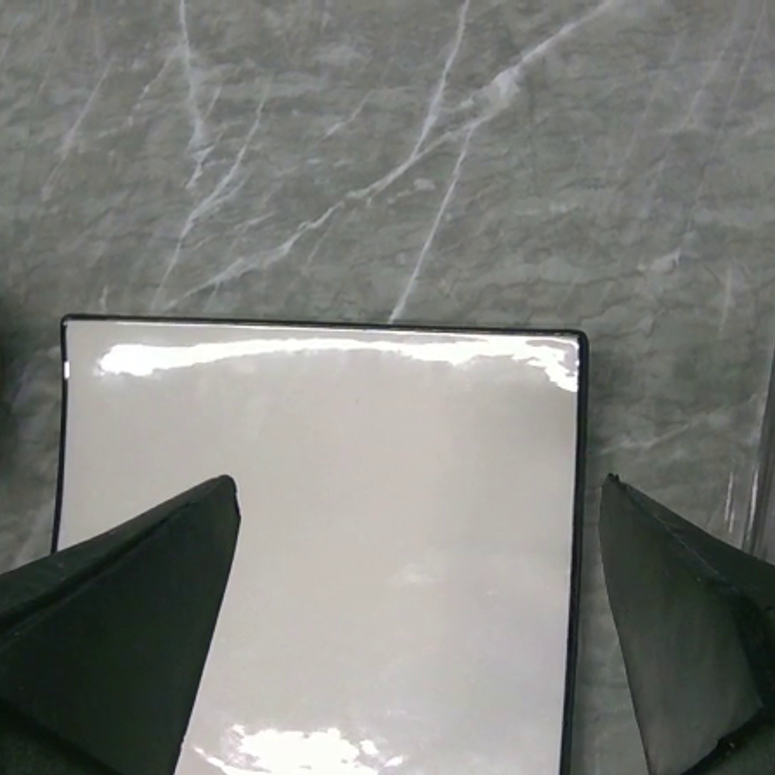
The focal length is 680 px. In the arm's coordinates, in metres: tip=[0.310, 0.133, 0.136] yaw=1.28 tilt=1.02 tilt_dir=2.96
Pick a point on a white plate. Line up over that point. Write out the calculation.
White plate: pixel (384, 692)
Spot straight below the gripper: (477, 500)
Gap right in the picture ≈ -0.036 m
Gap up in the picture ≈ -0.072 m
Picture right, in the arm's axes = (cos(yaw), sin(yaw)) = (cos(1.28), sin(1.28)) = (0.287, 0.958)
Picture up, in the arm's axes = (-sin(yaw), cos(yaw)) = (-0.958, 0.287)
Move = gap right × picture right + gap up × picture up = -0.036 × (0.287, 0.958) + (-0.072) × (-0.958, 0.287) = (0.059, -0.055) m
New position = tip + move = (0.310, 0.133) + (0.059, -0.055) = (0.369, 0.078) m
Distance to move = √(0.059² + (-0.055)²) = 0.081 m
Lined up to begin with (within 0.02 m)? 0.081 ≥ 0.02, so no
